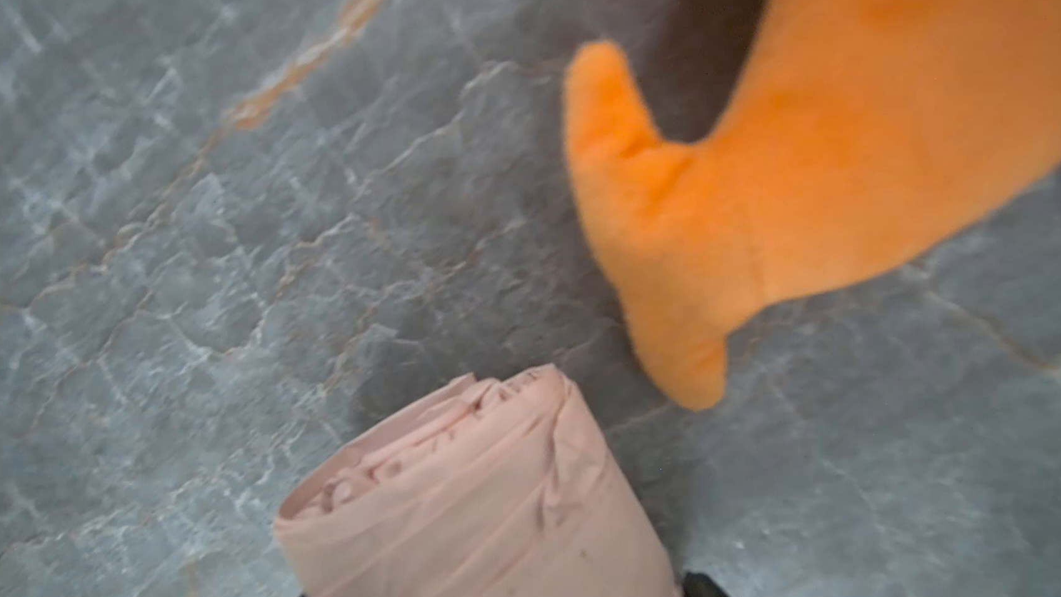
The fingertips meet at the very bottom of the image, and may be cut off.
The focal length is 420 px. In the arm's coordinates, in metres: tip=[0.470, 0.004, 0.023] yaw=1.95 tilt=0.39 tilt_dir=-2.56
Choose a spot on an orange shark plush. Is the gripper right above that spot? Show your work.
Orange shark plush: at (920, 91)
Spot straight below the gripper: (545, 560)
Offset right in the picture ~ 0.051 m
Offset up in the picture ~ 0.086 m
Picture right, in the arm's axes = (cos(yaw), sin(yaw)) = (cos(1.95), sin(1.95)) = (-0.370, 0.929)
Picture up, in the arm's axes = (-sin(yaw), cos(yaw)) = (-0.929, -0.370)
Move = offset right * picture right + offset up * picture up = 0.051 * (-0.370, 0.929) + 0.086 * (-0.929, -0.370) = (-0.099, 0.016) m
Goal = tip + move = (0.470, 0.004) + (-0.099, 0.016) = (0.371, 0.020) m
Length of the move = sqrt((-0.099)**2 + 0.016**2) = 0.100 m
Lined up (within 0.02 m)? 0.100 >= 0.02, so no
